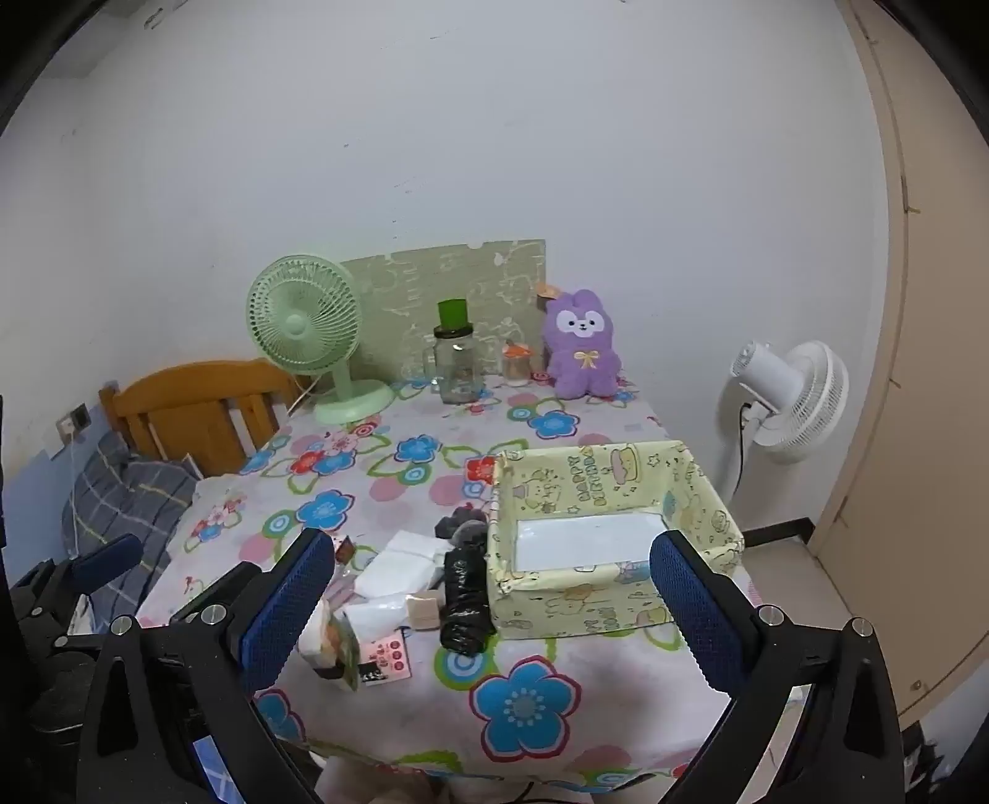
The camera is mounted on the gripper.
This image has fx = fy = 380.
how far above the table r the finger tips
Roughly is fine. about 0.21 m
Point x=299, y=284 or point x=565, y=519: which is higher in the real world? point x=299, y=284
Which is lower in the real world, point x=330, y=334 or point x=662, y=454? point x=662, y=454
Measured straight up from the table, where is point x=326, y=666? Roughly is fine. about 0.05 m
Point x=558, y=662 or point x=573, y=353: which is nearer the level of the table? point x=558, y=662
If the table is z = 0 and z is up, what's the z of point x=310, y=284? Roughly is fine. about 0.27 m
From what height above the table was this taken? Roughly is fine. about 0.30 m
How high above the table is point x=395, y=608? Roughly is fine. about 0.04 m
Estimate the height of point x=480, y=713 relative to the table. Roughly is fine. about 0.00 m
